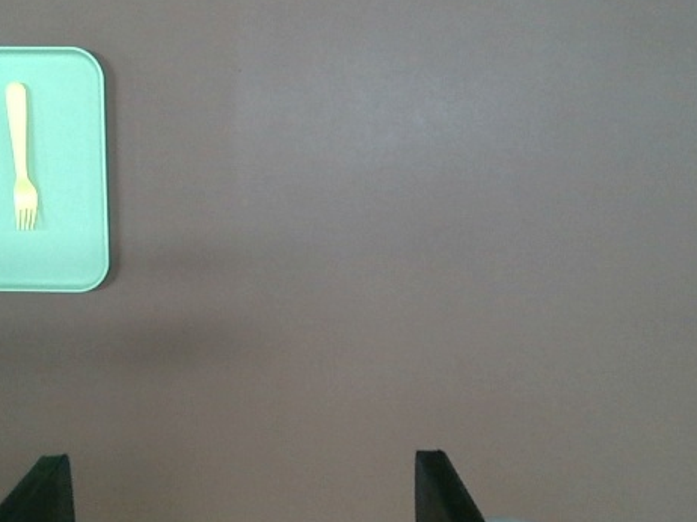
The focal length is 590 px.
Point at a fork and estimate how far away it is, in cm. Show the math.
Position in the image: (26, 193)
Edges: (16, 81), (28, 229)
Span in the image = √((28 - 16)² + (229 - 81)²) = 148 px
Physical span ≈ 15.9 cm
Distance from the camera = focal length · physical span / span in the image = 590 · 15.9 / 148 = 63.4 cm
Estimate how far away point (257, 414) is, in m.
0.677
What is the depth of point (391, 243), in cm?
65.0
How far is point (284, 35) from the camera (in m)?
0.620
